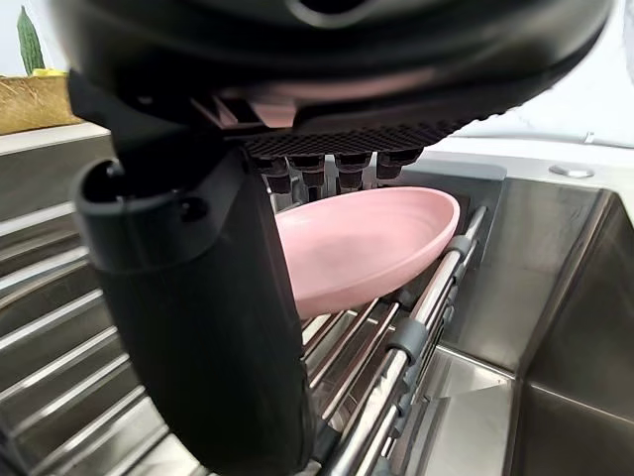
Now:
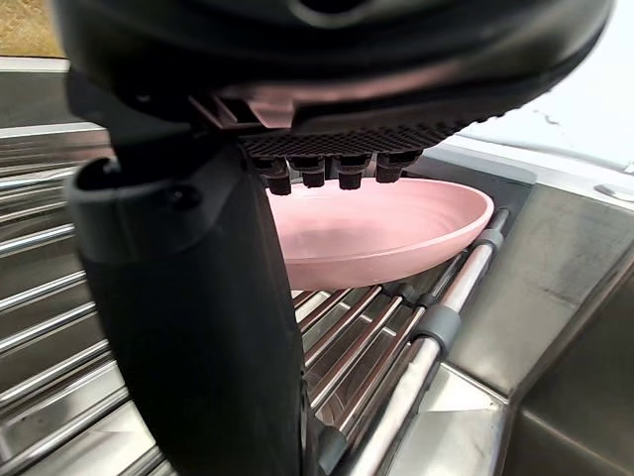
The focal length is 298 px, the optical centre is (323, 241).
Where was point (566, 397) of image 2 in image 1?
[564, 363]
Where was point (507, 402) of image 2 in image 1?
[514, 377]
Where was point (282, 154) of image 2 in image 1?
on the gripper
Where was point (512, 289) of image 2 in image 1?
[496, 272]
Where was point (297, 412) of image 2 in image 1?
on the gripper
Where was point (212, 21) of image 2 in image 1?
on the gripper
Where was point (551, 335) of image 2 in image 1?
[539, 309]
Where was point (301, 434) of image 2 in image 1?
on the gripper
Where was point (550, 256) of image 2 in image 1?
[523, 238]
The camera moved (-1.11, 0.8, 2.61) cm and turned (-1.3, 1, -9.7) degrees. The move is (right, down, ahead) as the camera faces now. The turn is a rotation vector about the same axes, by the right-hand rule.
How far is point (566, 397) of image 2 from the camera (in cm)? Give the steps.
Same point in image 1: (564, 363)
Lens distortion: small
With the camera's turn undone = (564, 363) rotated by (1.3, -1, 9.7) degrees = (530, 391)
Disparity in x = 530 - 566 = -36 px
Pixels from centre = 530 - 323 = 207 px
Depth = (focal length * move right - pixels from centre * move ahead) / disparity = (298 * (-1.11) - 207 * 2.61) / (-36) = (-330.78 - 540.27) / (-36) = -871.05 / (-36) = 24.2 cm
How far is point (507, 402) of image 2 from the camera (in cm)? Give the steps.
Same point in image 1: (514, 377)
Lens distortion: small
With the camera's turn undone = (514, 377) rotated by (1.3, -1, 9.7) degrees = (480, 397)
Disparity in x = 480 - 507 = -27 px
Pixels from centre = 480 - 323 = 157 px
Depth = (focal length * move right - pixels from centre * move ahead) / disparity = (298 * (-1.11) - 157 * 2.61) / (-27) = (-330.78 - 409.77) / (-27) = -740.55 / (-27) = 27.4 cm
